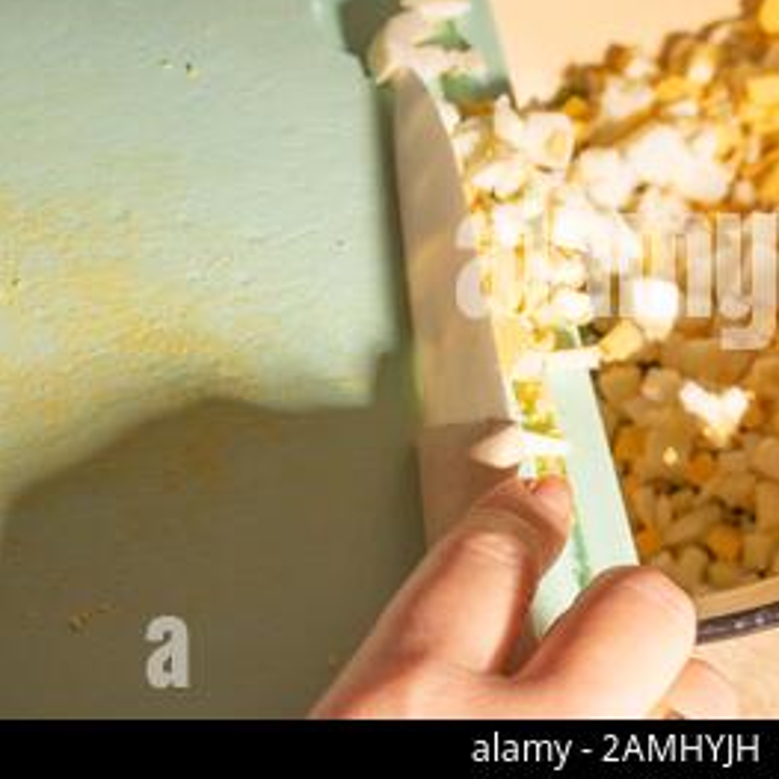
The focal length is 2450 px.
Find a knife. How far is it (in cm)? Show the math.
Position in the image: (481, 374)
Edge pixels: (398, 78), (570, 599)
Size in the image = √((570 − 398)² + (599 − 78)²) = 549 px
Physical size ≈ 14.0 cm
Depth = focal length × physical size / size in the image = 2450 × 14.0 / 549 = 62.5 cm
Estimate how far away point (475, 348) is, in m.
0.622
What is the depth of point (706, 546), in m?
0.733
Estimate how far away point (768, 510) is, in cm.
72.7
